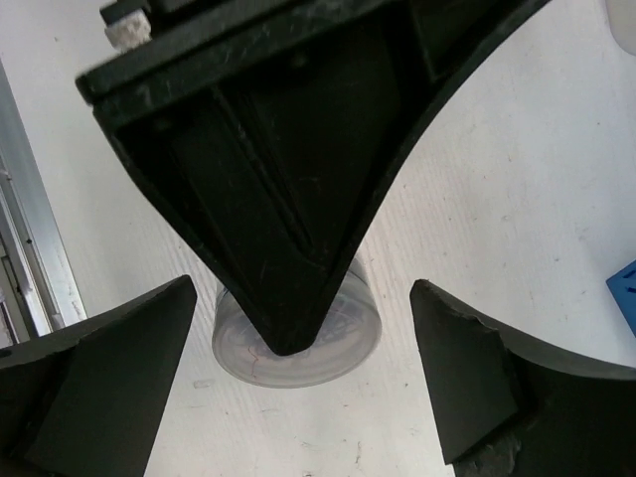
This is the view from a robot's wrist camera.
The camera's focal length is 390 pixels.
In camera coordinates, the spot at pixel [443, 417] has a depth of 11 cm.
The spot at pixel [229, 279] lies at roughly 10 cm from the camera.
The image puts the spot at pixel [231, 196] at a depth of 9 cm.
In terms of distance to the camera, between the spot at pixel [39, 217] and the spot at pixel [129, 332] the larger belongs to the spot at pixel [39, 217].
